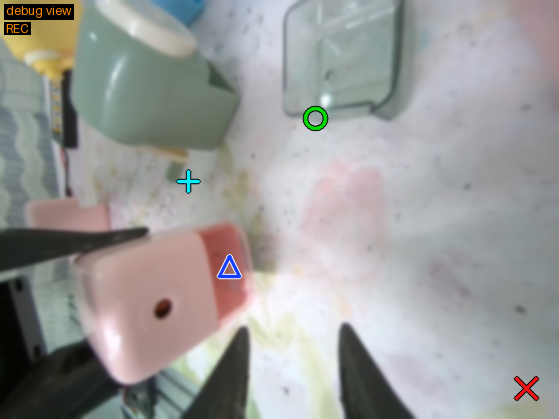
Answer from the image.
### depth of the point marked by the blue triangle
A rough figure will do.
Looks like 0.14 meters.

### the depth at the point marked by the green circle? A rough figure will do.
0.14 meters from the camera.

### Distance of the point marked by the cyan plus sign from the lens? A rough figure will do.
That's 0.23 meters.

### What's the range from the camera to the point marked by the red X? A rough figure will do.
I'd say 0.10 meters.

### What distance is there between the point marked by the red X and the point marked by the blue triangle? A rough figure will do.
Just about 0.15 meters.

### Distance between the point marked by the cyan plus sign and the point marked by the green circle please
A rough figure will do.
Looks like 0.14 meters.

